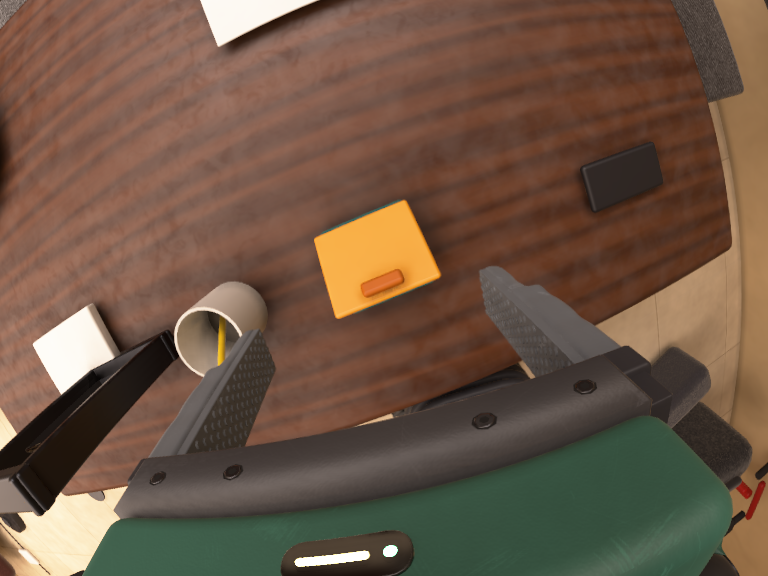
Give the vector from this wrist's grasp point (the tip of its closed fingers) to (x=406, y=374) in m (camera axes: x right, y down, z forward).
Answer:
(0.042, 0.126, 0.435)

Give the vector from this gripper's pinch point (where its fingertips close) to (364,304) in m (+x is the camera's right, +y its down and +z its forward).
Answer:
(-0.017, 0.002, 0.247)

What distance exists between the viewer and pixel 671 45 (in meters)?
0.468

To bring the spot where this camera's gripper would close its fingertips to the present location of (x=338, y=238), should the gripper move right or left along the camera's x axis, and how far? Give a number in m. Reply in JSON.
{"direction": "left", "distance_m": 0.052}

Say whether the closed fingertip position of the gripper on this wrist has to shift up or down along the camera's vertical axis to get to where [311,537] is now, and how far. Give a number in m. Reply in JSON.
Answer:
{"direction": "down", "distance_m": 0.021}

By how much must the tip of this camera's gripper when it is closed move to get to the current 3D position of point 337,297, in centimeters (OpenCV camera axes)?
(-4.9, -0.5, 25.8)

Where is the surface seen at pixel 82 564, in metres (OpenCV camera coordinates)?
(-2.656, 2.436, 1.978)

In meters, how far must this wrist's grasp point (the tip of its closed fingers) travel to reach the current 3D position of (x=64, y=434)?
0.390

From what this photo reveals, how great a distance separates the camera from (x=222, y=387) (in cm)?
13.0

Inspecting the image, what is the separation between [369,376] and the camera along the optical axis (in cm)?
61.8

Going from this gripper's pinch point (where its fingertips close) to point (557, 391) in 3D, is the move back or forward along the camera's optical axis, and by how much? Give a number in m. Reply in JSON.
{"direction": "back", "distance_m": 0.119}

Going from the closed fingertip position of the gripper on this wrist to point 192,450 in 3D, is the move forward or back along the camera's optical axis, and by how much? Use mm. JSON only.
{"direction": "back", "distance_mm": 87}

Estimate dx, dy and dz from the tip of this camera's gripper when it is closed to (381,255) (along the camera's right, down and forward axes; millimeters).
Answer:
(2, -55, 267)

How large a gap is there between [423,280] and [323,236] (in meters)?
0.146

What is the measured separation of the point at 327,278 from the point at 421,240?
0.121m

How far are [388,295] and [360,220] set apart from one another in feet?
0.369

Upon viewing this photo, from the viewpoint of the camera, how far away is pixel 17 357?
58.6cm

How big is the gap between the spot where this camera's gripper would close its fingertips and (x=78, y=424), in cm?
39.6

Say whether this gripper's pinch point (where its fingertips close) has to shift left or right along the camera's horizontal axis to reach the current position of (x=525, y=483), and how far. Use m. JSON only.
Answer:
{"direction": "right", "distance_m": 0.026}

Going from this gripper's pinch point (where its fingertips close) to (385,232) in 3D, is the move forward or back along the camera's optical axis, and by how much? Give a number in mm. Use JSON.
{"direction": "forward", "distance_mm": 279}
